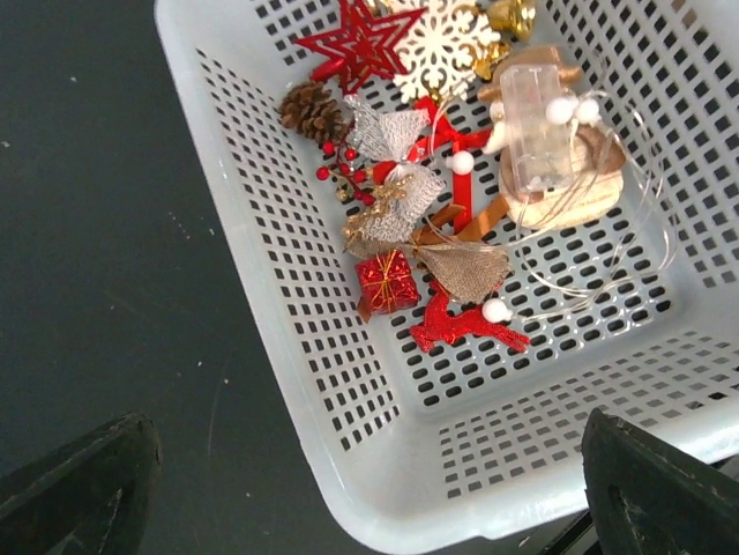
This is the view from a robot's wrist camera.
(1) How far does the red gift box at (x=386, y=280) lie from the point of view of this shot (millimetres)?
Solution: 275
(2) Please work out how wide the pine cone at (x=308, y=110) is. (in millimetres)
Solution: 45
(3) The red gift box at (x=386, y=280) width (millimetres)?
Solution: 31
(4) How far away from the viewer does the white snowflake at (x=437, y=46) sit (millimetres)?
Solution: 311
